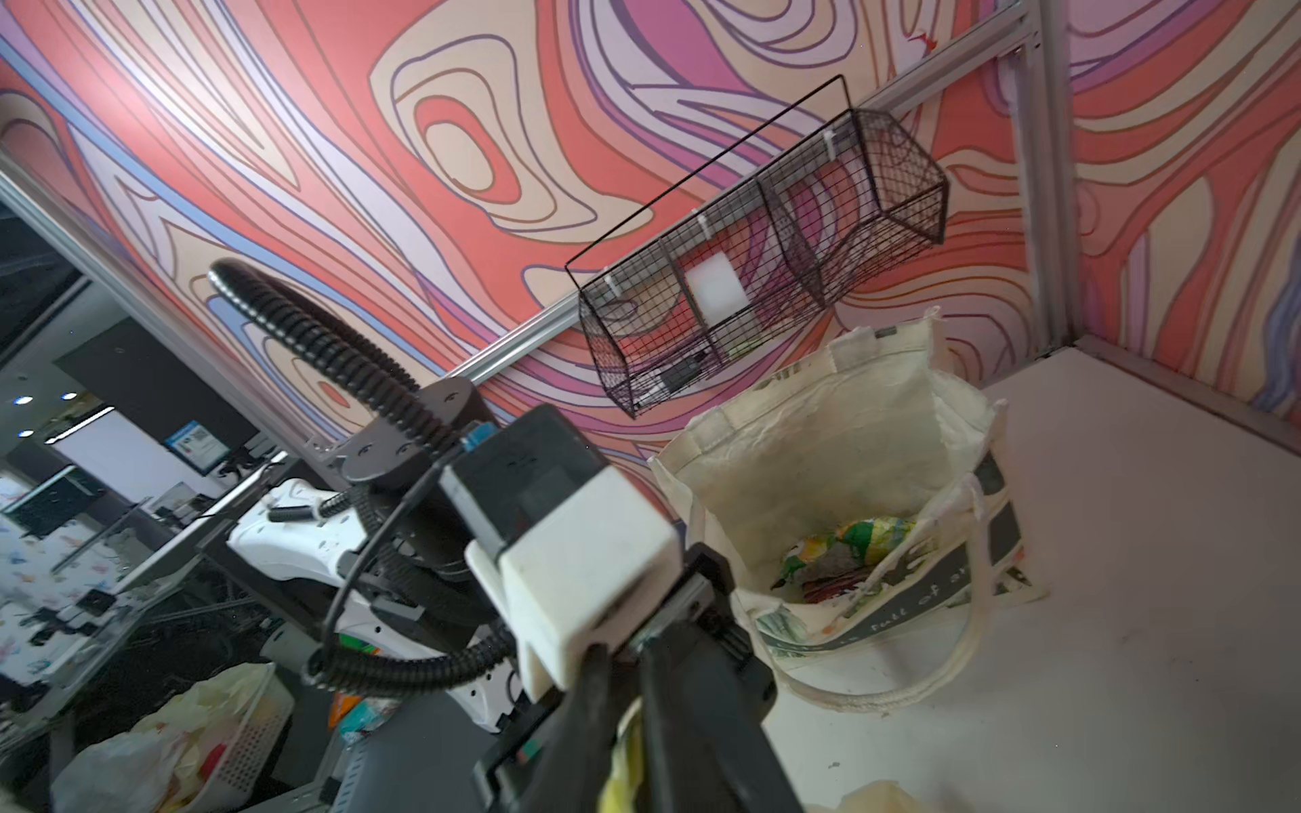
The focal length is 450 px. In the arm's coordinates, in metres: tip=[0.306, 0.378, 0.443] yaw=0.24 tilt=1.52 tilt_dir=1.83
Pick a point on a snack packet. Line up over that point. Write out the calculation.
Snack packet: at (856, 540)
Spot straight below the gripper: (619, 664)
Gap right in the image ≈ 0.093 m
Gap up in the image ≈ 0.266 m
Image right, in the arm's axes = (cos(yaw), sin(yaw)) = (cos(0.24), sin(0.24)) = (0.971, 0.238)
Image up, in the arm's axes = (-sin(yaw), cos(yaw)) = (-0.238, 0.971)
Move = gap right × image right + gap up × image up = 0.093 × (0.971, 0.238) + 0.266 × (-0.238, 0.971) = (0.027, 0.280) m
Target = tip + move = (0.306, 0.378) + (0.027, 0.280) = (0.333, 0.658) m
Length of the move = √(0.027² + 0.280²) = 0.281 m
Lined up to begin with (within 0.02 m)? 0.281 ≥ 0.02, so no
